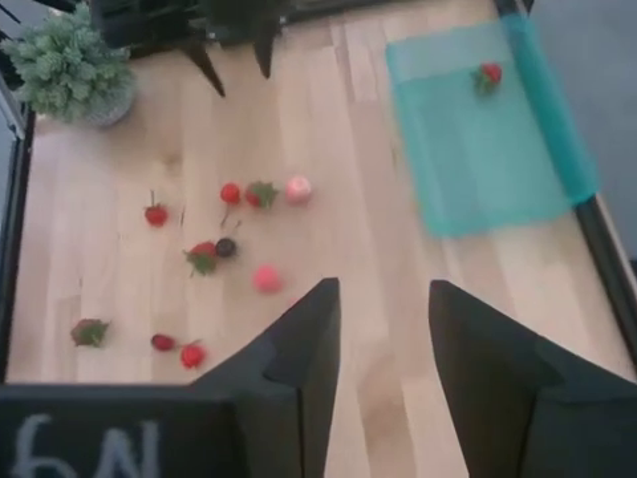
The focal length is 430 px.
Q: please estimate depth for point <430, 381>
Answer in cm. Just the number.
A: 45.8
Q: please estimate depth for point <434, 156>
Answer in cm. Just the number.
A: 54.7
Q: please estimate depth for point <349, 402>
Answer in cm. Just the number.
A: 46.4
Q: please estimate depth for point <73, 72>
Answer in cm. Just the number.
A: 54.0
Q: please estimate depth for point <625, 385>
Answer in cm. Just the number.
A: 5.8
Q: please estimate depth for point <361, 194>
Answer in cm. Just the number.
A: 54.6
